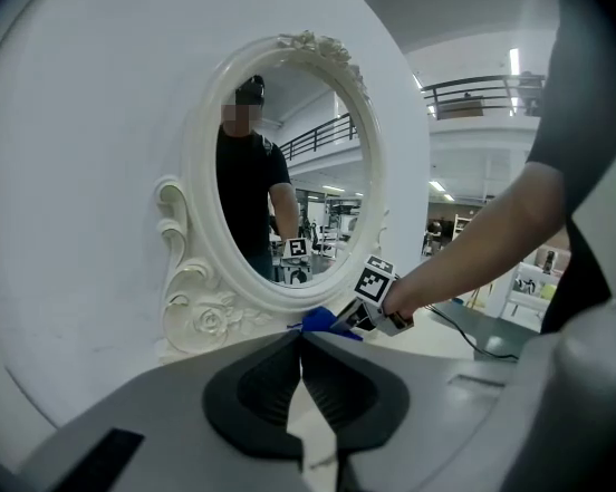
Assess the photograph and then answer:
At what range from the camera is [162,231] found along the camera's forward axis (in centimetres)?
19.3

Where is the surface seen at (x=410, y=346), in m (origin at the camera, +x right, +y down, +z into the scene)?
(0.343, 0.329, 0.467)

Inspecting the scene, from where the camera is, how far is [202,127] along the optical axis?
0.642ft

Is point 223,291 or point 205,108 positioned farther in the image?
point 223,291

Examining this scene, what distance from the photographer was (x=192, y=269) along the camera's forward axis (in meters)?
0.231

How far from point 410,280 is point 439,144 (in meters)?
3.294

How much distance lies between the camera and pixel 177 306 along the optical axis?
226mm

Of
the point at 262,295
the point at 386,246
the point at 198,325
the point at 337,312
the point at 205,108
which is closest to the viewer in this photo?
the point at 205,108

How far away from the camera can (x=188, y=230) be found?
8.69 inches

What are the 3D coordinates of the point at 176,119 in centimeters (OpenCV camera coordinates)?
(-21.6, -21.6, 19.7)

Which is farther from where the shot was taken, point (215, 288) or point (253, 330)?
point (253, 330)

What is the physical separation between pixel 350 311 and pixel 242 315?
231 millimetres

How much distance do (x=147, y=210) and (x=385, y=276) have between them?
0.434 m

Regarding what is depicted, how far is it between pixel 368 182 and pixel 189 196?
508 mm

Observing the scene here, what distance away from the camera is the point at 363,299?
1.057 ft

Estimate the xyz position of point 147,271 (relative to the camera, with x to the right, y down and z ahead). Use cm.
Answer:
(-27.3, 4.3, 21.6)

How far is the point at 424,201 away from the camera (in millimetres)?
964

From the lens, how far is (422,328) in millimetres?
549

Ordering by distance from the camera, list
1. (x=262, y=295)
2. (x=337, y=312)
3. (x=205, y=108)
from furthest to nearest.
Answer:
(x=337, y=312)
(x=262, y=295)
(x=205, y=108)

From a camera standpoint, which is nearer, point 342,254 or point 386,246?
point 342,254

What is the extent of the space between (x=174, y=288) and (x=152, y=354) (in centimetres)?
17.5

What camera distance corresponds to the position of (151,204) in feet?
0.676

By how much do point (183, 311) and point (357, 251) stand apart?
47.4 cm
